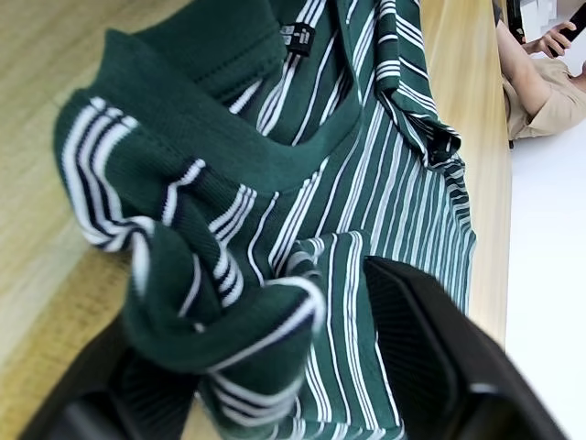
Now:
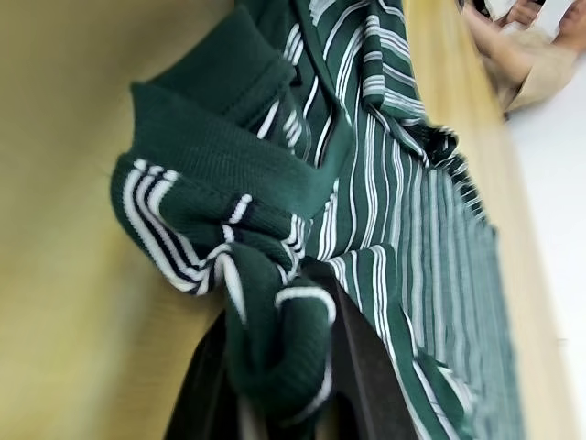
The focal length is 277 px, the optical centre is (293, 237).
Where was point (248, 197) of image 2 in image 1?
moved
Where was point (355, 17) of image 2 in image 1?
out of view
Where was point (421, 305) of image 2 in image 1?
hidden
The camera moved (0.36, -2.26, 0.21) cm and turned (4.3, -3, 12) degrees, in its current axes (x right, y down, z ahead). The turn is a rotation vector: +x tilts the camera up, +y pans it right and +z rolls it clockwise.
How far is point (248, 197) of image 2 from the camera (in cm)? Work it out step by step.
Same point in image 1: it moved, so can't triangulate
Estimated depth ~ 7.5 cm
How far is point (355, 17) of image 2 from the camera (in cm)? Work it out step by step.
Same point in image 1: out of view, so can't triangulate
Estimated depth ~ 21.8 cm
